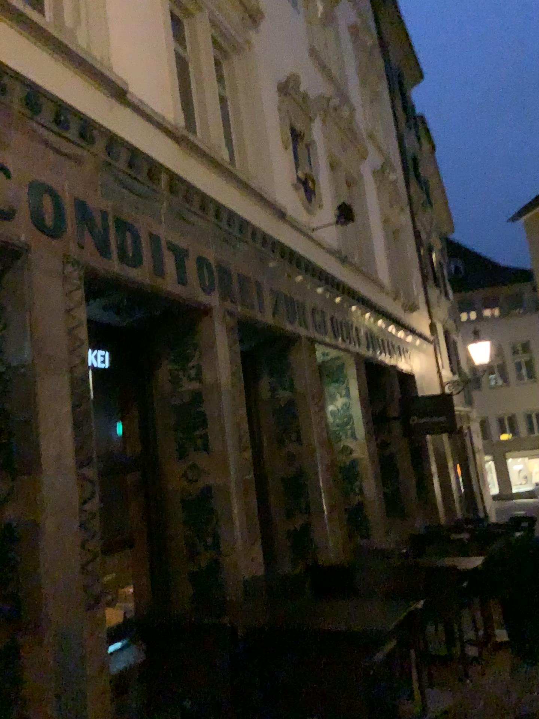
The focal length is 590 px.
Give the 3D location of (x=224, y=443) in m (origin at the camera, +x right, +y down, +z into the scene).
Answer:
(-0.33, 0.71, 4.56)

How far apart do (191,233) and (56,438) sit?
6.96 ft

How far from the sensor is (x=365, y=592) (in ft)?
14.1

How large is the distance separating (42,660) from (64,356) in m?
1.45

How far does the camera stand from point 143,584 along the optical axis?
4598mm

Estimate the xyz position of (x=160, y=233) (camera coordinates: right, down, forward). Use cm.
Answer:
(-77, -84, 424)

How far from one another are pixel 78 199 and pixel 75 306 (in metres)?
0.67

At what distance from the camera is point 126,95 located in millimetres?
4094

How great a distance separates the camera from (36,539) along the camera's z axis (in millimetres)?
2869

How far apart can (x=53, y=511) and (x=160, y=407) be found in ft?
5.81

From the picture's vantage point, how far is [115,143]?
3.95m

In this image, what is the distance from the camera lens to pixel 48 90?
344 centimetres

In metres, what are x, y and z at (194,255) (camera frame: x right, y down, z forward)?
(-0.57, -0.74, 4.55)

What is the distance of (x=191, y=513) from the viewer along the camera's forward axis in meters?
4.45

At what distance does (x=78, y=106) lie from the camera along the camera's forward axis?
12.0 feet

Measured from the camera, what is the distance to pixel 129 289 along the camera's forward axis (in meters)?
3.91
